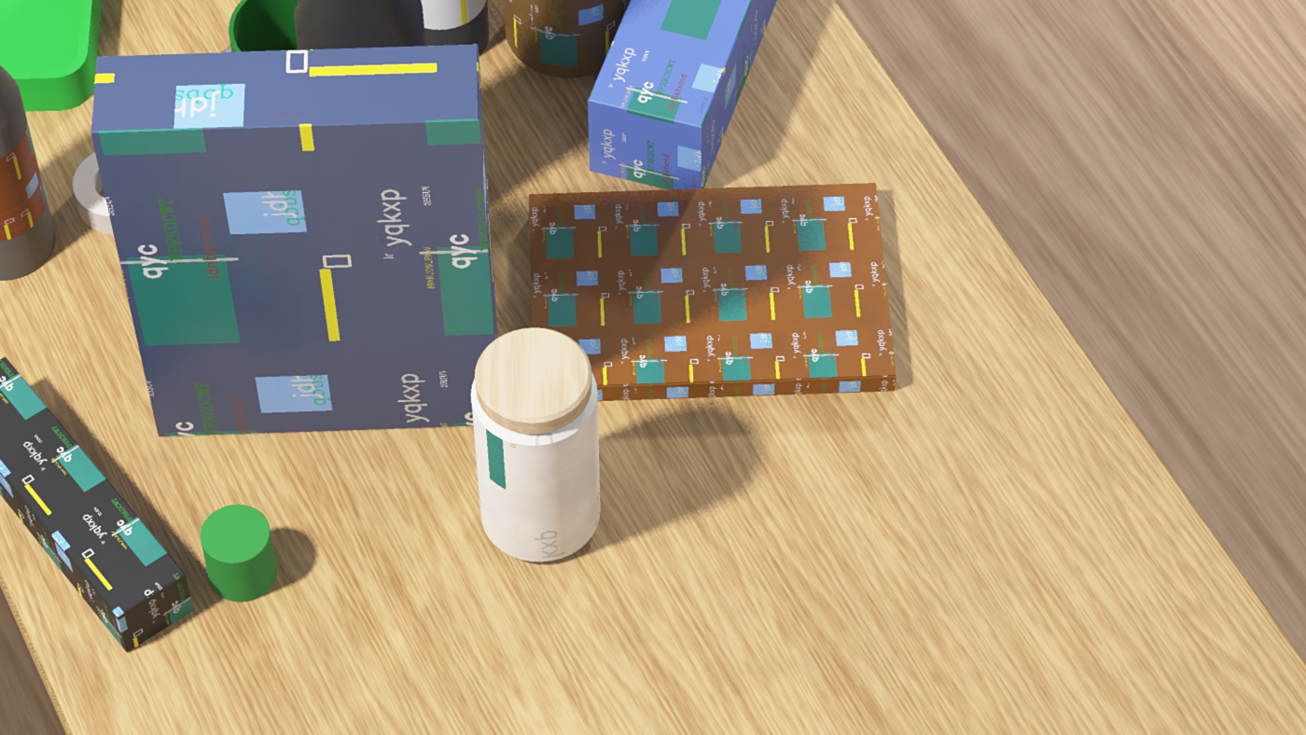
viewer distance to the box at (x=301, y=234)	1.80 m
Distance (pixel (x=605, y=346), pixel (x=70, y=547))	0.35 m
camera depth of the jar at (x=536, y=444)	1.79 m
depth to the cylinder at (x=239, y=552)	1.85 m
the jar at (x=536, y=444)–the box at (x=301, y=234) distance	0.18 m
